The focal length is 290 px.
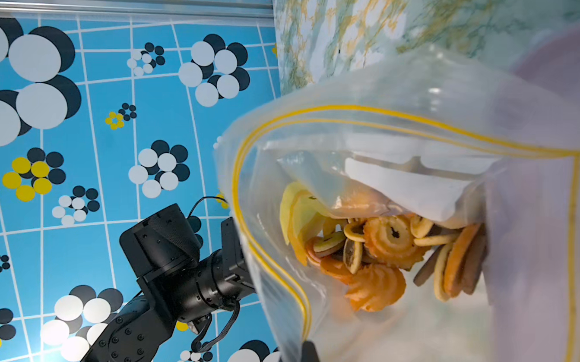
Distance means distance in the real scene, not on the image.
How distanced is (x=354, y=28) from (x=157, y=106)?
0.44m

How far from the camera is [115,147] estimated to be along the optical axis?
56.5 cm

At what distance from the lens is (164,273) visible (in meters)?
0.32

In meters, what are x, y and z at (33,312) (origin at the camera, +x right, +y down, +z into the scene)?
(-0.483, 0.231, 0.532)

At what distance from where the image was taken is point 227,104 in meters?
0.62

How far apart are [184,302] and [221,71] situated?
0.45 m

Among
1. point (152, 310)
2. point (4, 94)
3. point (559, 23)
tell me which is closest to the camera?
point (559, 23)

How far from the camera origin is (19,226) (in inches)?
20.64

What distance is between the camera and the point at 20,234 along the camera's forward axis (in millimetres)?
525

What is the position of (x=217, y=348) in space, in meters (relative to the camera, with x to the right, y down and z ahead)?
(-0.160, 0.347, 0.621)

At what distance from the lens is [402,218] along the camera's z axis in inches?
5.83

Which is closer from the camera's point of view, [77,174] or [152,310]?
[152,310]

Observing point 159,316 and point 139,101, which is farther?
point 139,101

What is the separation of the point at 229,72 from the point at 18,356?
0.65 m

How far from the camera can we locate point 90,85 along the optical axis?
0.55 meters

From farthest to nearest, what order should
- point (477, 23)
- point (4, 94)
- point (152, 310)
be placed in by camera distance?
point (4, 94)
point (152, 310)
point (477, 23)

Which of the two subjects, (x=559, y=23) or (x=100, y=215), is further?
(x=100, y=215)

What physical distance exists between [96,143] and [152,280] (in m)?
0.37

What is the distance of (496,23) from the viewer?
152mm

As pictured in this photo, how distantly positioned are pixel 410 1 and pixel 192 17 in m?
0.50

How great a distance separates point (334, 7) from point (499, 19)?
20.6 centimetres

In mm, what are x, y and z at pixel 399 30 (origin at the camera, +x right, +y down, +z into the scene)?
(83, -106, 224)

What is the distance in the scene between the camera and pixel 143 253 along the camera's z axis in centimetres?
31.1
